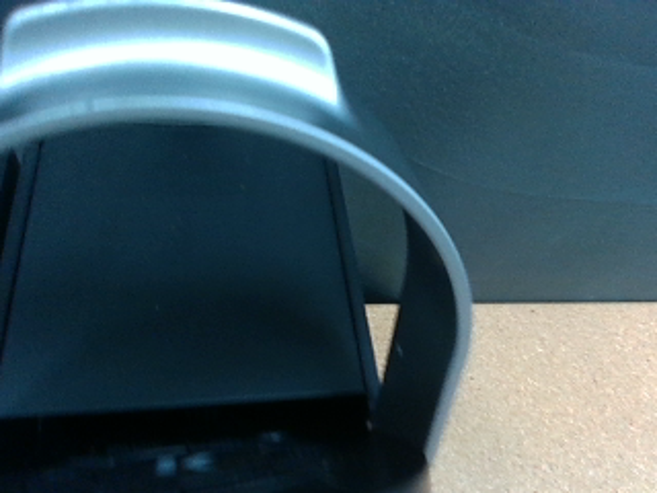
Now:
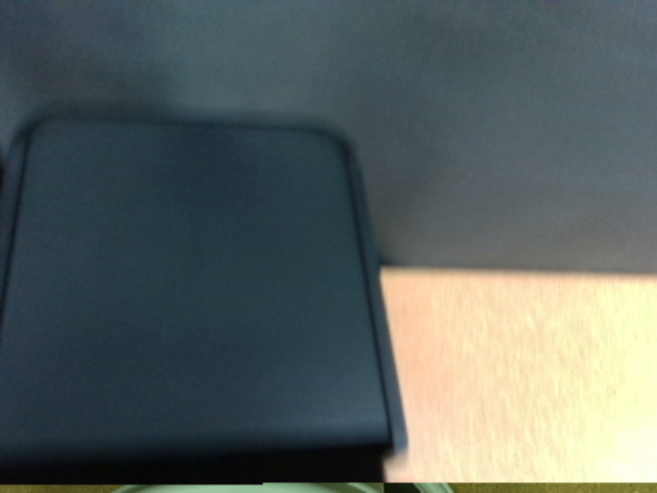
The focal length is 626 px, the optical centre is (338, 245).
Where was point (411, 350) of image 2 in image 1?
hidden
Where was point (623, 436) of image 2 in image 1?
[641, 460]
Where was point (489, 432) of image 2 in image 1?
[504, 458]
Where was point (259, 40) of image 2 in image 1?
hidden
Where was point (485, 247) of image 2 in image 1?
[487, 275]
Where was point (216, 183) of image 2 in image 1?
[210, 179]
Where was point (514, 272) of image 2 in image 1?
[520, 301]
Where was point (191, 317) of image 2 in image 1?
[187, 286]
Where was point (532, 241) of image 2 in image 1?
[532, 266]
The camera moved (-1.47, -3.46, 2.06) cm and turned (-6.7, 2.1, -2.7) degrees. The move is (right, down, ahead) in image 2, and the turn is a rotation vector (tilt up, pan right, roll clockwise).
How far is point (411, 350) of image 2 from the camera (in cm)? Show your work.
Same point in image 1: hidden, so can't triangulate
Estimated depth ≈ 53.9 cm
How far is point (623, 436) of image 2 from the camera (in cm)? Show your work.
Same point in image 1: (641, 460)
Lens distortion: small
Corrected for the turn = (641, 460) rotated by (6.7, -2.1, 2.7) degrees = (596, 391)
Shift in y = 391 - 436 = -45 px
Pixels from centre = 391 - 245 = 146 px
Depth = (focal length · move down - pixels from centre · move ahead) / shift = (626 · (-3.46) - 146 · 2.06) / (-45) = (-2165.96 - 300.76) / (-45) = -2466.72 / (-45) = 54.8 cm
